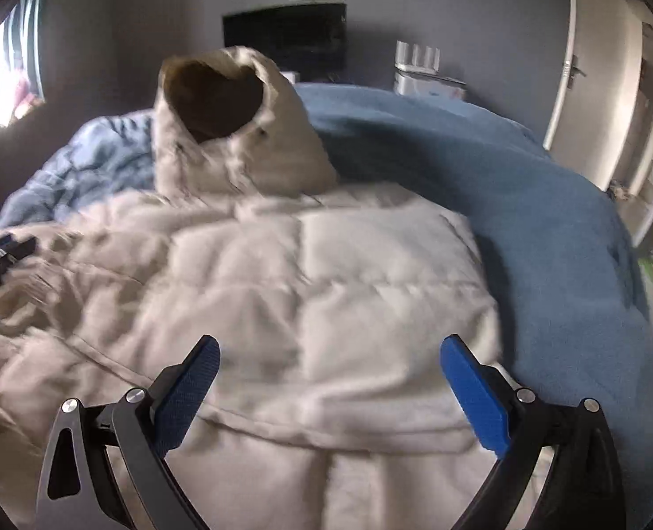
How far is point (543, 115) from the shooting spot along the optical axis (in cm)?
109.9

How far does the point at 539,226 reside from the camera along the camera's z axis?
0.851 feet

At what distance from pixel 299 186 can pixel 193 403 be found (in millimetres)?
262

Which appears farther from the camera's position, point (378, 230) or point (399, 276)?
point (378, 230)

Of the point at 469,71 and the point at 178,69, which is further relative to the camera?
the point at 469,71

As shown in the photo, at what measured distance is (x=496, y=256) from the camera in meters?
0.263

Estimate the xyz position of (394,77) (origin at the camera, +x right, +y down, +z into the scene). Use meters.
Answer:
(0.393, -1.100, 1.282)

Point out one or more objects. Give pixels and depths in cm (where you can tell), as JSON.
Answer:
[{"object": "white door", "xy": [594, 86]}, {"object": "jacket", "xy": [333, 285], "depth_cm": 19.1}, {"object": "blue blanket", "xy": [532, 197], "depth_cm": 28.5}]

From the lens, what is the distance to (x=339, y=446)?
0.122 m

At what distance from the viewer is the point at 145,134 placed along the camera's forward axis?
1.715 ft

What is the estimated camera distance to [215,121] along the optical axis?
14.04 inches

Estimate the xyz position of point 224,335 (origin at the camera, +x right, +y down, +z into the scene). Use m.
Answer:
(-0.068, 0.047, 0.168)

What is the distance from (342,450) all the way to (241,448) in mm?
57

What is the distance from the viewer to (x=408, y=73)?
1.133 m

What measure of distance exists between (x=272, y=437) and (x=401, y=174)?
0.365 meters

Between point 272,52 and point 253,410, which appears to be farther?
point 272,52

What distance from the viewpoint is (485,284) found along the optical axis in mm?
193

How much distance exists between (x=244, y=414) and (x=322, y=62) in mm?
1573
